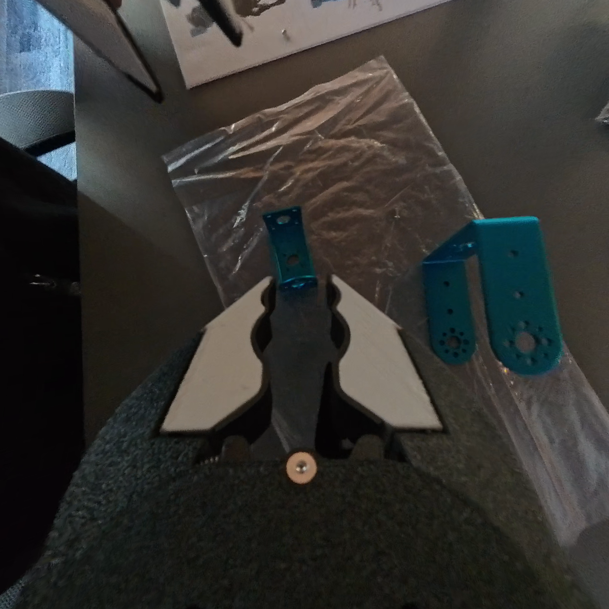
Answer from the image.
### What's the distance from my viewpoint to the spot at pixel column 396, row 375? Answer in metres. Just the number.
0.076

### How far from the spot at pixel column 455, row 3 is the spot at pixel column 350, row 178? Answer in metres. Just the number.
0.160

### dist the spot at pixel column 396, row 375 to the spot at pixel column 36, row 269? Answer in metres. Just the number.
0.222

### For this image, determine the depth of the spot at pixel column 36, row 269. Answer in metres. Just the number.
0.164

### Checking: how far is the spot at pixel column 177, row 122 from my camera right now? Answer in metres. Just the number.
0.187

